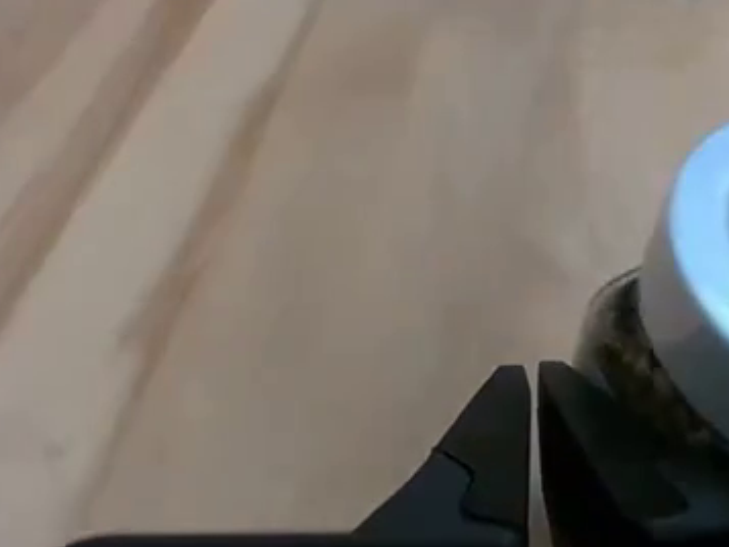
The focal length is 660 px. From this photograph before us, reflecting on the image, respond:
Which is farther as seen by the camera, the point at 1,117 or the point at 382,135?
the point at 1,117

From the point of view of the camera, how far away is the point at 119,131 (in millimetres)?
247

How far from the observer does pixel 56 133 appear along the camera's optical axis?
0.250m

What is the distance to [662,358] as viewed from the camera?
66 mm

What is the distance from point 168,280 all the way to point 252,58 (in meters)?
0.110

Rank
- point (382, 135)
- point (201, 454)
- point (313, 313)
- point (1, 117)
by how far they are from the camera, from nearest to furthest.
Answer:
point (201, 454) < point (313, 313) < point (382, 135) < point (1, 117)

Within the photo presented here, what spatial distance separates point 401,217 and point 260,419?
77 millimetres

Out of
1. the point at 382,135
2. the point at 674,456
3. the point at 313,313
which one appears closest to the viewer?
the point at 674,456

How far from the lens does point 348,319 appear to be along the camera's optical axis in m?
0.189

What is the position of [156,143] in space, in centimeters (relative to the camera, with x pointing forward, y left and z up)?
(24.2, 7.1, 4.5)

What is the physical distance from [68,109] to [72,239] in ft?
0.218

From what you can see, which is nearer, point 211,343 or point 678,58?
point 211,343

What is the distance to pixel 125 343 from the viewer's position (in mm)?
191

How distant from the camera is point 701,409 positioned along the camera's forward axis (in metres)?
0.062

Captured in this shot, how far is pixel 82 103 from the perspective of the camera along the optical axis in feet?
0.852

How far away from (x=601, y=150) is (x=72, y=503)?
18.8cm

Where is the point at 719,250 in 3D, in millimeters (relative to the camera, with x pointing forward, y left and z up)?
(60, -35, 2)

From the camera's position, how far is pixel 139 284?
0.204m

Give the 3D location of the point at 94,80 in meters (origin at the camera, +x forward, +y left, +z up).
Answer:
(0.267, 0.101, 0.073)

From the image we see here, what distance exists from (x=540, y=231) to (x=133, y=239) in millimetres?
126

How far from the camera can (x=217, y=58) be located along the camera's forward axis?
10.68 inches

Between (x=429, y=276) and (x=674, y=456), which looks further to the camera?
(x=429, y=276)

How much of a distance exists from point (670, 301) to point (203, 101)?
222mm
